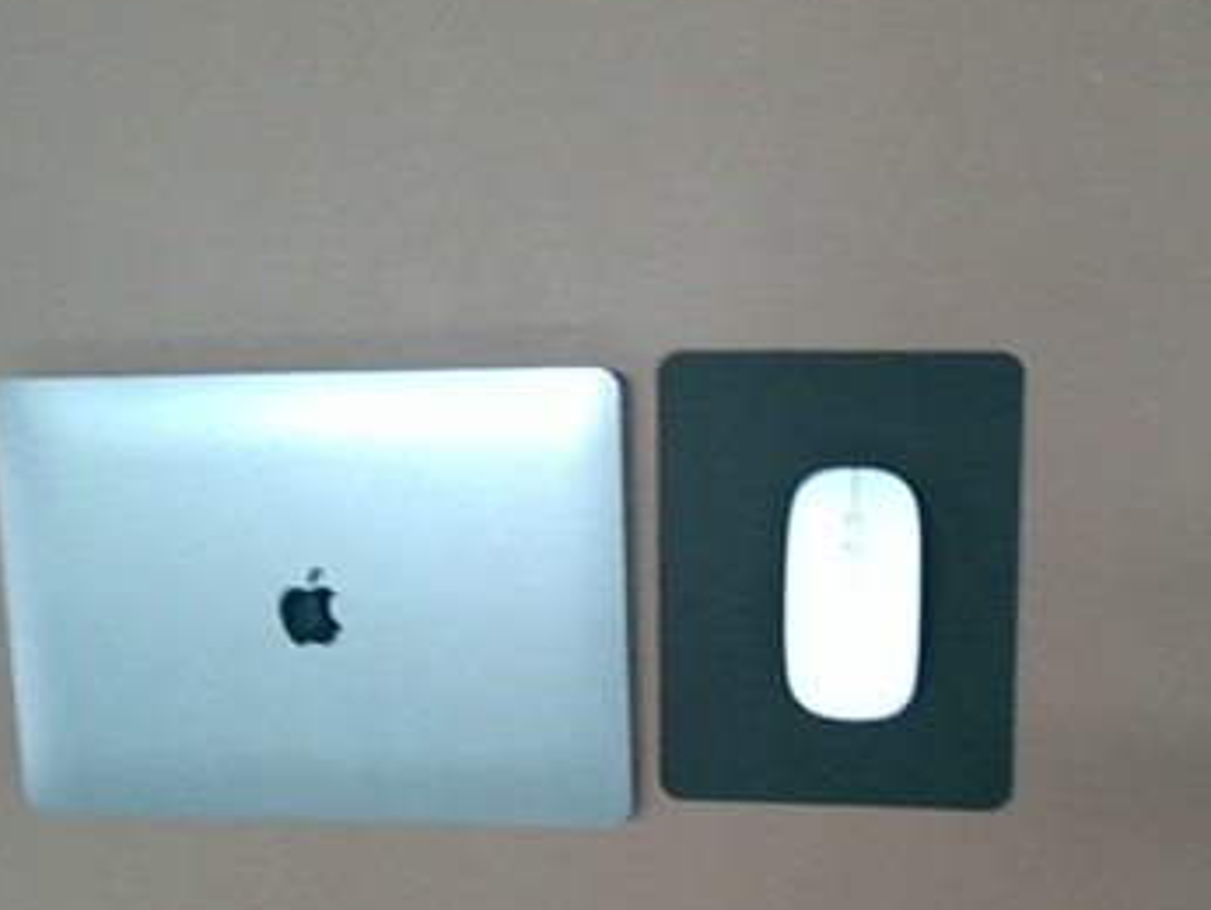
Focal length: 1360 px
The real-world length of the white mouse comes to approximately 11.3cm.
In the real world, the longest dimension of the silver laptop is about 30.5cm.
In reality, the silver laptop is 21.0cm wide.
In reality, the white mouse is 5.9cm wide.
